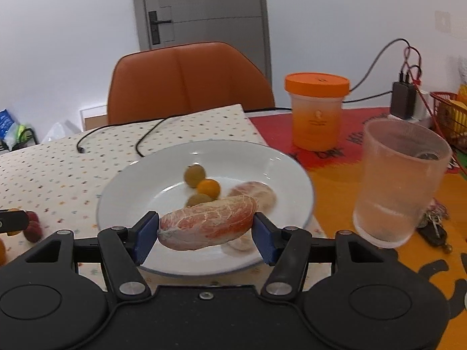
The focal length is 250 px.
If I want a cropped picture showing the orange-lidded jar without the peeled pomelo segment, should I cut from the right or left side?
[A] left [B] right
[A]
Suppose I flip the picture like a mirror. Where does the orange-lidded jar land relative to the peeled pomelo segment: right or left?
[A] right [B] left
[B]
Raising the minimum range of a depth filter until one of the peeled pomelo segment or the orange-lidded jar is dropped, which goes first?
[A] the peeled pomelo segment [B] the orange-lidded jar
[A]
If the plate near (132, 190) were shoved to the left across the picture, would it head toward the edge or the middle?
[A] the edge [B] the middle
[A]
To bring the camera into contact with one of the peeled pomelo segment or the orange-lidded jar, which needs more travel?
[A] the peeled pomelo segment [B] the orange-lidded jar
[B]
